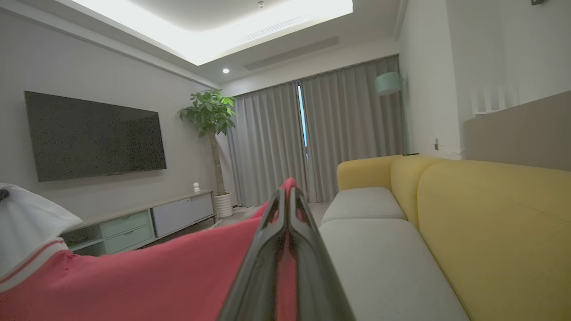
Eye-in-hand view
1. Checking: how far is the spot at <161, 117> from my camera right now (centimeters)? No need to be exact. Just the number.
283
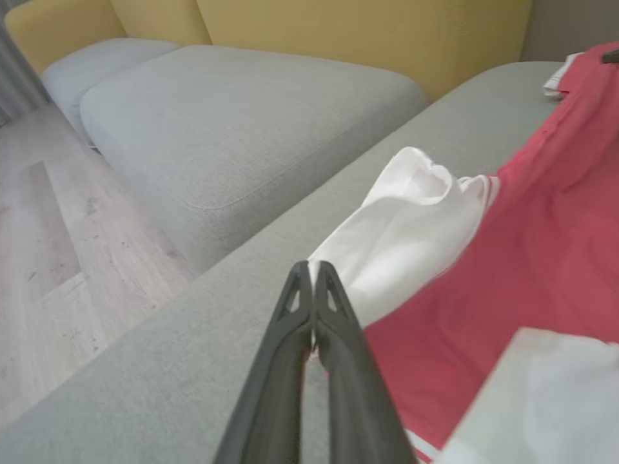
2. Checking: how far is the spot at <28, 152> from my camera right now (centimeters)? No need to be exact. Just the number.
185
